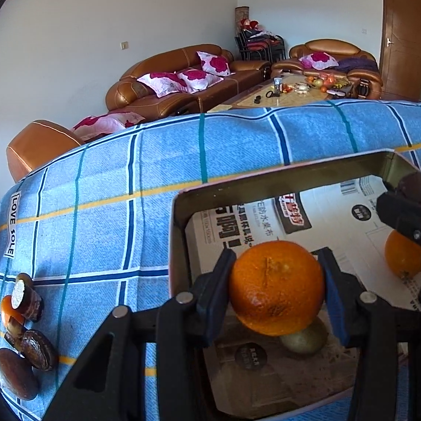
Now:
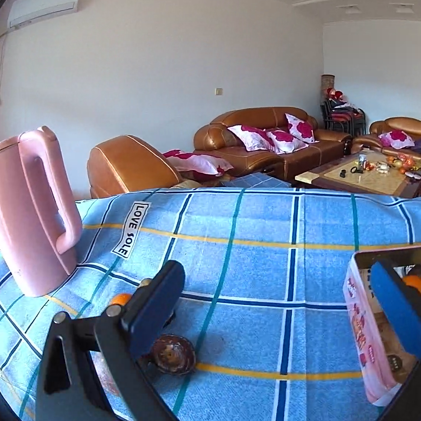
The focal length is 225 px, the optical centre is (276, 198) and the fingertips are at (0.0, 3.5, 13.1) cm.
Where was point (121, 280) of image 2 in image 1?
[12, 282]
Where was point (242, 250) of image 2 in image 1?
[86, 215]
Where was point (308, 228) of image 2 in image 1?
[144, 170]
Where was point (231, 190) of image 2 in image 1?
[77, 149]
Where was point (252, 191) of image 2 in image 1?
[95, 143]
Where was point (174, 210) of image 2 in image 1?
[36, 191]
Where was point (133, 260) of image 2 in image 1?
[16, 257]
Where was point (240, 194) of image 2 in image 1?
[83, 151]
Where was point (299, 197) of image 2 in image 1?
[137, 135]
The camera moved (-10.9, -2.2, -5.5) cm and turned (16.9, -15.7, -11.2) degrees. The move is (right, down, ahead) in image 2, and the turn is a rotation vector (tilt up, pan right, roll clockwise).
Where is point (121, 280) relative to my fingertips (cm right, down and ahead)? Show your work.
Same point in image 1: (12, 282)
Lens distortion: too large to triangulate
Estimated depth ≈ 21.6 cm
Right of the camera ≈ -19.2 cm
Down from the camera ≈ 10.2 cm
From the fingertips = (right, down, depth) − fingertips = (-19.2, 10.2, 21.6) − (0.0, 3.5, 13.1) = (-19.2, 6.7, 8.5) cm
Between the fingers? no
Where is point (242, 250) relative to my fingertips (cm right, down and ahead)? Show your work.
Same point in image 1: (86, 215)
Lens distortion: too large to triangulate
Estimated depth ≈ 26.3 cm
Right of the camera ≈ -4.0 cm
Down from the camera ≈ 6.3 cm
From the fingertips = (right, down, depth) − fingertips = (-4.0, 6.3, 26.3) − (0.0, 3.5, 13.1) = (-4.0, 2.8, 13.2) cm
Between the fingers? no
